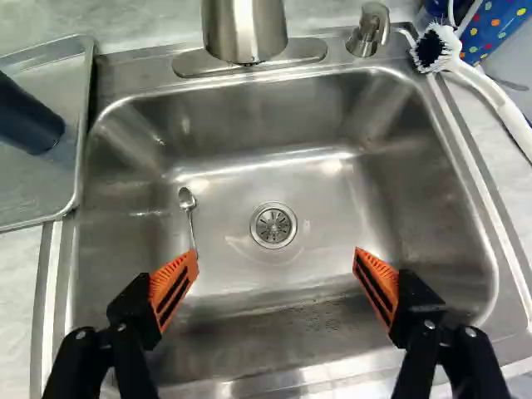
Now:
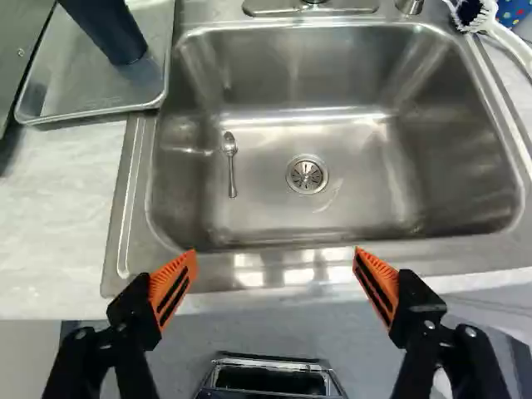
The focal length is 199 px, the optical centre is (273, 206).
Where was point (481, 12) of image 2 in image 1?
[443, 53]
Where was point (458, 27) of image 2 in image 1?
[418, 69]
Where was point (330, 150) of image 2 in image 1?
[296, 194]
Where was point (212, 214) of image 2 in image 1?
hidden
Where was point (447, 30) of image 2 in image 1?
[406, 71]
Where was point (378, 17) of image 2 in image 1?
[328, 64]
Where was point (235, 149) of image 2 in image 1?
[193, 204]
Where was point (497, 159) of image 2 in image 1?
[467, 223]
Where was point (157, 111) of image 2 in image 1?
[76, 209]
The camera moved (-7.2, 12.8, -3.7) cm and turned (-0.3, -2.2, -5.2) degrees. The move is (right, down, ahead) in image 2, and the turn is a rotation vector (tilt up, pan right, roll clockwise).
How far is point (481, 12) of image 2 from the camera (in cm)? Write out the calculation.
Same point in image 1: (443, 53)
Lens distortion: too large to triangulate
Depth ~ 31.5 cm
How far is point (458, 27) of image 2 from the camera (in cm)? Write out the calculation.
Same point in image 1: (418, 69)
Lens distortion: too large to triangulate
Depth ~ 35.1 cm
